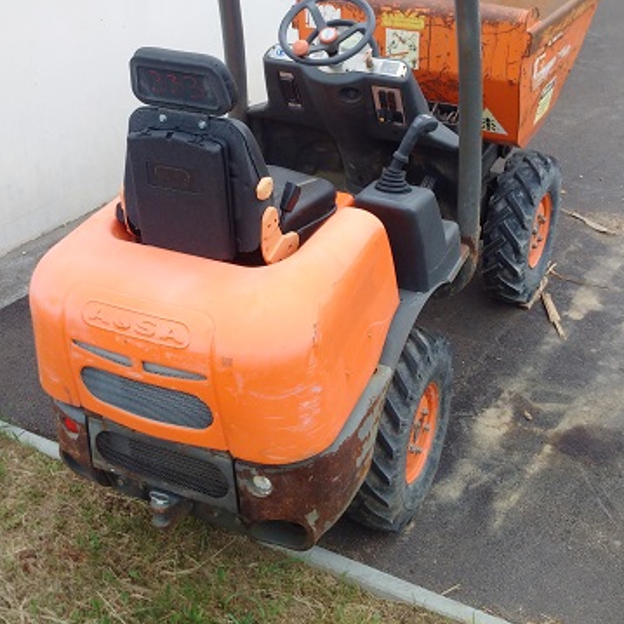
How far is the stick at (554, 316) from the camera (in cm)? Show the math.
Edges: (543, 290), (562, 338)
Actual span ≈ 23.4 cm
Apparent span = √((562 - 543)² + (338 - 290)²) = 52 px
Focal length ≈ 1000 px
Distance from the camera = focal length · actual span / apparent span = 1000 · 23.4 / 52 = 450.0 cm
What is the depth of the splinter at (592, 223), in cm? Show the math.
Edges: (565, 211), (614, 235)
Actual span ≈ 28.6 cm
Apparent span = √((614 - 565)² + (235 - 211)²) = 55 px
Distance from the camera = focal length · actual span / apparent span = 1000 · 28.6 / 55 = 520.0 cm
